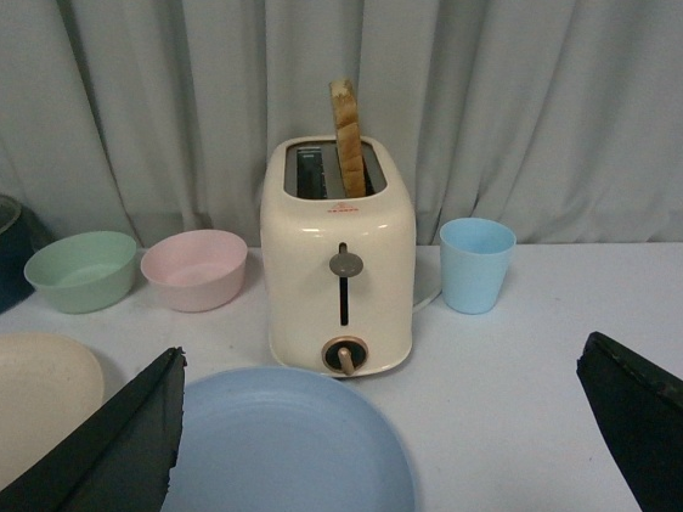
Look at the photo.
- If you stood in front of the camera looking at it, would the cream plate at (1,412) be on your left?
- no
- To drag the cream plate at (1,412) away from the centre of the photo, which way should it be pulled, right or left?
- left
